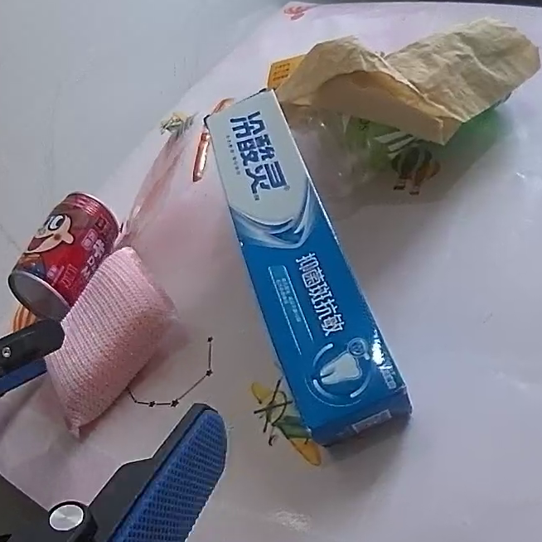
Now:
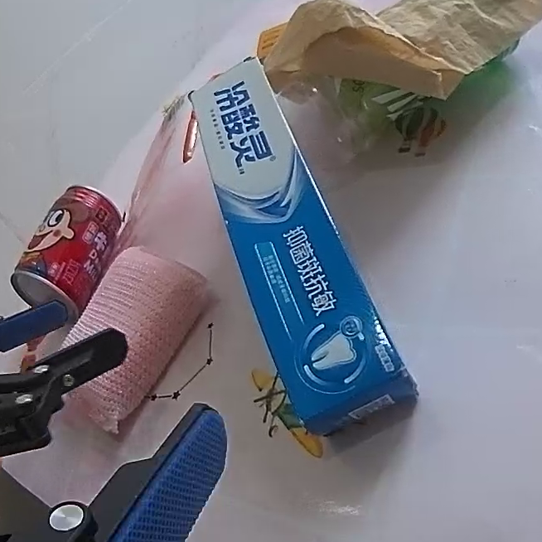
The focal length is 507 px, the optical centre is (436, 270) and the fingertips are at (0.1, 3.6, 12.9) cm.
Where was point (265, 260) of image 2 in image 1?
[278, 282]
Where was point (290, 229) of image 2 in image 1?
[302, 255]
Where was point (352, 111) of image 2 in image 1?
[356, 147]
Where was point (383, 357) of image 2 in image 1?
[386, 376]
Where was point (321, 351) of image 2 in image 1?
[329, 368]
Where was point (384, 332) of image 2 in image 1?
[387, 354]
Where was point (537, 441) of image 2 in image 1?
[517, 458]
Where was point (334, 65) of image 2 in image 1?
[344, 104]
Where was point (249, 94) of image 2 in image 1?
[265, 124]
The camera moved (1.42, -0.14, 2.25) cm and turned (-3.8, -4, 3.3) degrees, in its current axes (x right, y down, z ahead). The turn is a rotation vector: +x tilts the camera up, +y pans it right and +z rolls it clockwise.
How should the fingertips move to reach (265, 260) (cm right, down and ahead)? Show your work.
Match in image 1: (278, 282)
Lens distortion: small
With the camera's turn undone = (278, 282) rotated by (3.8, 4, -3.3) degrees = (316, 256)
Parallax in x = 316 - 265 = 51 px
Pixels from centre = 316 - 436 = -120 px
Depth = (focal length * move right - pixels from centre * move ahead) / parallax = (507 * 1.42 - (-120) * 2.25) / 51 = (719.94 - (-270)) / 51 = 989.94 / 51 = 19.4 cm
Right of the camera ≈ -6.8 cm
Down from the camera ≈ -0.4 cm
From the fingertips = (right, down, depth) - fingertips = (-6.8, -0.4, 19.4) - (0.1, 3.6, 12.9) = (-6.9, -4.0, 6.5) cm
Is that point where the fingertips would close? no
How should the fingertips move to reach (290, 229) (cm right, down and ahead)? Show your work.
Match in image 1: (302, 255)
Lens distortion: small
With the camera's turn undone = (302, 255) rotated by (3.8, 4, -3.3) degrees = (337, 228)
Parallax in x = 337 - 290 = 47 px
Pixels from centre = 337 - 436 = -99 px
Depth = (focal length * move right - pixels from centre * move ahead) / parallax = (507 * 1.42 - (-99) * 2.25) / 47 = (719.94 - (-222.75)) / 47 = 942.69 / 47 = 20.1 cm
Right of the camera ≈ -6.0 cm
Down from the camera ≈ -1.7 cm
From the fingertips = (right, down, depth) - fingertips = (-6.0, -1.7, 20.1) - (0.1, 3.6, 12.9) = (-6.1, -5.3, 7.2) cm
Is that point where the fingertips would close? no
